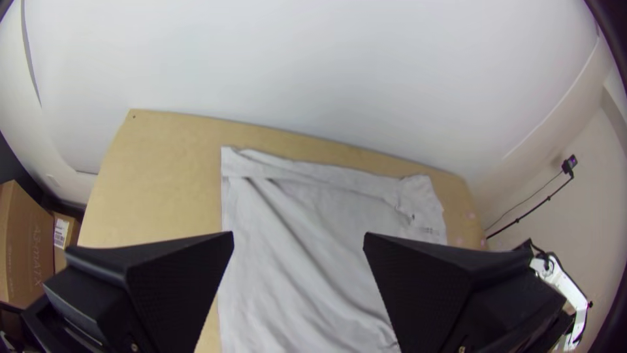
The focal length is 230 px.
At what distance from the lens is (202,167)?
414mm

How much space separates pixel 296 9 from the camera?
31.3 cm

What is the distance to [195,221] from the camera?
0.36m

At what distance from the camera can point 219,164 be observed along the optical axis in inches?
17.05

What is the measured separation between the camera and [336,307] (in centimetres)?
35.7

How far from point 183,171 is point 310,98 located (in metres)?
0.32

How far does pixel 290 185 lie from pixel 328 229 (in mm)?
118

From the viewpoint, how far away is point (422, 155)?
71.2 centimetres

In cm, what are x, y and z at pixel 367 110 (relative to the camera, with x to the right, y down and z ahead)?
(17.1, -17.4, 53.3)

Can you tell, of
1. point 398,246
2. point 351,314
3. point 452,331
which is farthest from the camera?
point 351,314

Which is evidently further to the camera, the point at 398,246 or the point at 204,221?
the point at 204,221

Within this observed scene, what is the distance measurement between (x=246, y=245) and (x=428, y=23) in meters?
0.56

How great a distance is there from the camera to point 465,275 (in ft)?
0.14

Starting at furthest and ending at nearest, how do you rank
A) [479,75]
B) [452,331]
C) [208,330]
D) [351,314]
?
[479,75] → [351,314] → [208,330] → [452,331]

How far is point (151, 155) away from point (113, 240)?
18.6 centimetres

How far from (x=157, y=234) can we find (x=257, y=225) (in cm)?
17.9

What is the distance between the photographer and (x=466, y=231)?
0.62m

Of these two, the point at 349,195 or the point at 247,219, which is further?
the point at 349,195

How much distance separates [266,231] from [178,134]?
27.8 centimetres

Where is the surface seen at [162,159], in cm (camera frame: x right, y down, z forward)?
(-27.1, -4.0, 39.1)

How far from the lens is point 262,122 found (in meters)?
0.54

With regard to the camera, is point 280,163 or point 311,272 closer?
point 311,272

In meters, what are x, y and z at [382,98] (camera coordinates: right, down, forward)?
(0.203, -0.198, 0.502)
